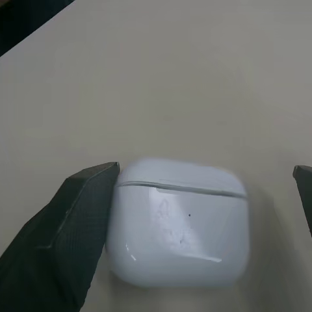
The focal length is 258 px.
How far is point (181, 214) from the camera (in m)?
0.080
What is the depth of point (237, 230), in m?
0.083
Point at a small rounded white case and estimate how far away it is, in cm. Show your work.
Position in the image: (181, 224)
Opposite edges: (109, 223), (248, 223)
Size in the image = 248 - 109 = 139 px
Actual size ≈ 4.5 cm
Distance from the camera = focal length × actual size / size in the image = 258 × 4.5 / 139 = 8.4 cm
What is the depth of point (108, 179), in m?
0.081
